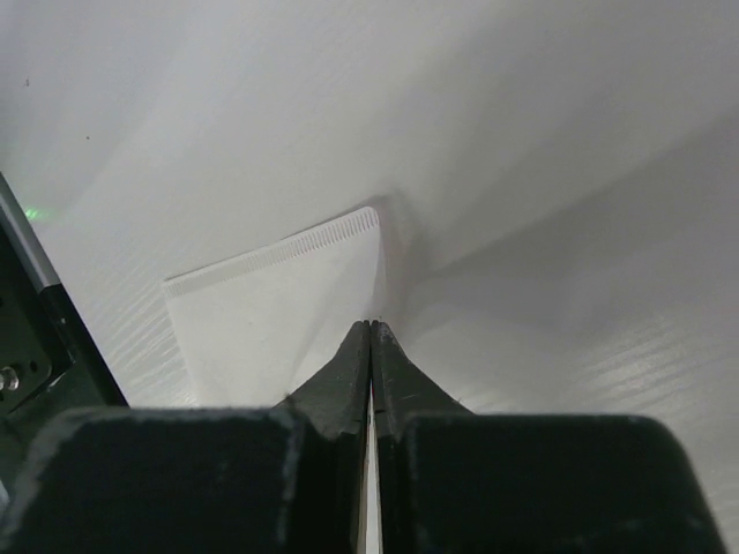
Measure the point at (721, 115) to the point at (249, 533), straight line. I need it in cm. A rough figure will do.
About 15 centimetres.
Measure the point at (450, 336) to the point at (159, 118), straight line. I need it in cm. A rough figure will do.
About 15 centimetres.
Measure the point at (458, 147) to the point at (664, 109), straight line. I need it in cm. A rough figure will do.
About 6 centimetres.
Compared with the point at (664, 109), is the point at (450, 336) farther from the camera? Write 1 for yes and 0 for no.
1
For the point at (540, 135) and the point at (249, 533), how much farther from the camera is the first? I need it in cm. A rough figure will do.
About 11 centimetres.
